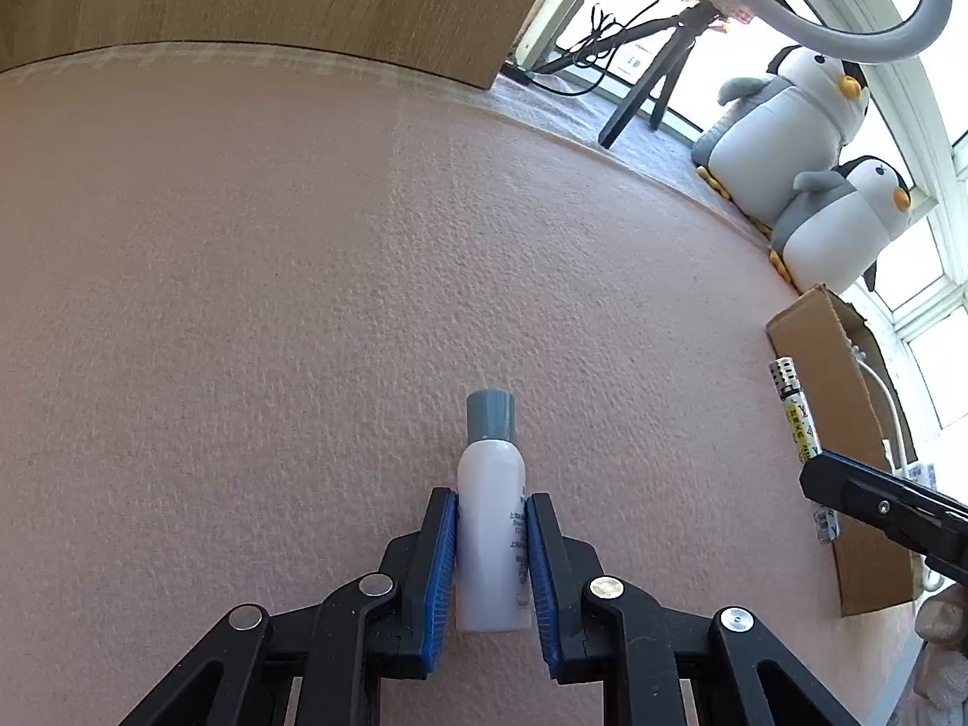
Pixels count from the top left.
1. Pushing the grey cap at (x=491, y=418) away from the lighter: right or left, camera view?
left
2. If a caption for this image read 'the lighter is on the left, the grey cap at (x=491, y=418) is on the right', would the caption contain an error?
yes
